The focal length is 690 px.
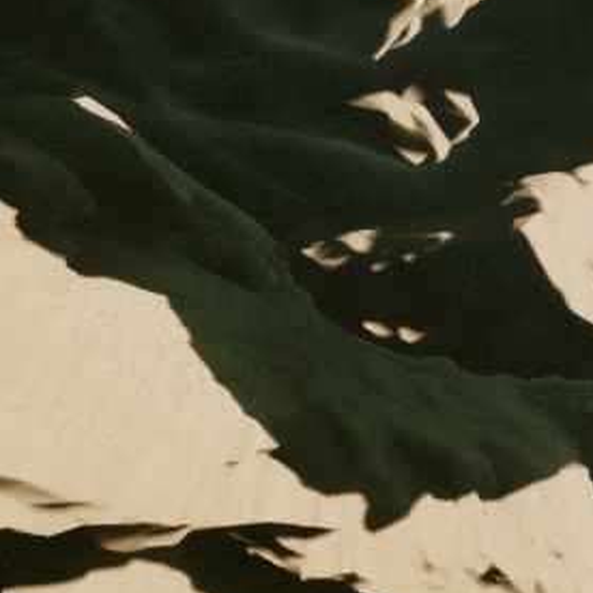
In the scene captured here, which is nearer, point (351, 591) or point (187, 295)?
point (351, 591)

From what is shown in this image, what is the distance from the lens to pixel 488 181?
1911 cm

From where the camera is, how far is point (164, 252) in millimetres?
20819

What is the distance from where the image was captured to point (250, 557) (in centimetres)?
1545

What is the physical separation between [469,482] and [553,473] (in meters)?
3.34

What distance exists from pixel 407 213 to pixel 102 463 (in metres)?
10.4

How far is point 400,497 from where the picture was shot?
16.3 meters

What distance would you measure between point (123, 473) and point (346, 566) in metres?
5.03

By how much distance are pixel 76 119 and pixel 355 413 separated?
11797mm

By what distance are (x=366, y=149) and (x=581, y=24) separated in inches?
242

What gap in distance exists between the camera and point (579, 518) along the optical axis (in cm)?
1937

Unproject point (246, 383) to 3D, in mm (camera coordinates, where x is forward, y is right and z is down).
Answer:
(17190, -1040, 1875)

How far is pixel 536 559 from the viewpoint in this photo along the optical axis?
56.9ft

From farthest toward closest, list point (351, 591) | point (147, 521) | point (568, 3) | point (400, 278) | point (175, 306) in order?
point (175, 306) > point (400, 278) > point (351, 591) > point (568, 3) > point (147, 521)

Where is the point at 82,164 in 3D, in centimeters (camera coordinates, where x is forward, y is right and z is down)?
(1999, -580, -384)

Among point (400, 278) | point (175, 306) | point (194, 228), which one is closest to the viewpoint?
point (400, 278)

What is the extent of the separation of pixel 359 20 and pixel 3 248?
8268mm

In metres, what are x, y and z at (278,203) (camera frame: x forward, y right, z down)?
(21.68, -0.48, -3.03)

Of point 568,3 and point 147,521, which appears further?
point 568,3

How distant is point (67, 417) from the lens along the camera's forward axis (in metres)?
13.1

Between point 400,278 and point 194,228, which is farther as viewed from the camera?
point 194,228

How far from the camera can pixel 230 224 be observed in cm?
5225

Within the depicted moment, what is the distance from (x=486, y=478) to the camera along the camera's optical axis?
18.6 metres
